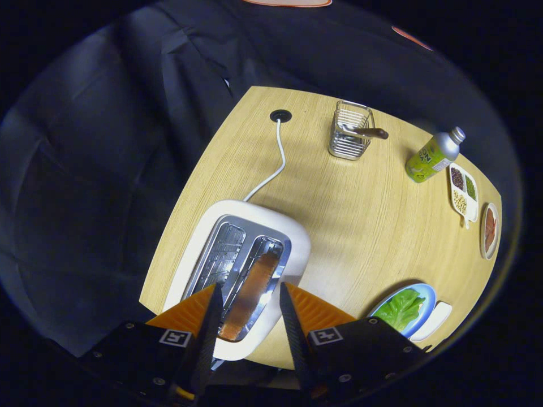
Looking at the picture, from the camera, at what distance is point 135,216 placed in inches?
18.61

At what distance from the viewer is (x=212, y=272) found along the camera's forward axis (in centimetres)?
19.3

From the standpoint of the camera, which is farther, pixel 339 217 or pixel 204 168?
pixel 204 168

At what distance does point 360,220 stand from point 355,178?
0.102 m

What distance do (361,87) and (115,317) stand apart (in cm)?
122.8

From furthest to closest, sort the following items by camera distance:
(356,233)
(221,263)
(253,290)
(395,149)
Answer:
(395,149)
(356,233)
(221,263)
(253,290)

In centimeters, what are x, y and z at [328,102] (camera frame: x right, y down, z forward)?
(17.7, -34.3, 45.8)

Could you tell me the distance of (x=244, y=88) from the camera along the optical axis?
2.320ft

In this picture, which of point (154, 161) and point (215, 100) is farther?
point (215, 100)

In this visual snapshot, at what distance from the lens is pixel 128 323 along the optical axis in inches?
2.16

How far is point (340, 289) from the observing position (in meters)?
0.303

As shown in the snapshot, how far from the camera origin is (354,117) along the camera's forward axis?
329 mm

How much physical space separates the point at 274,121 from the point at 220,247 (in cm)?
40.1

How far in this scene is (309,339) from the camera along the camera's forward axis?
0.211ft

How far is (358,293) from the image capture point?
0.967ft

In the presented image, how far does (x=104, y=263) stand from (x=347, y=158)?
0.720m

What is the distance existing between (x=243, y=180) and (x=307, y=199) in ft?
0.481

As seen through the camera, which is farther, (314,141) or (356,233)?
(314,141)

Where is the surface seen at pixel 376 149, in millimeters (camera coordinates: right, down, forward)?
(262, -153, 387)

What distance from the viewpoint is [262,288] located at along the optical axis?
0.554 feet

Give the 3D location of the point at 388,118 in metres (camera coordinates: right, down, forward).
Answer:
(0.360, -0.291, 0.418)

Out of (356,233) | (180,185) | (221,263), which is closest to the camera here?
(221,263)

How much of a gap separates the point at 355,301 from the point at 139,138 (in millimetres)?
756
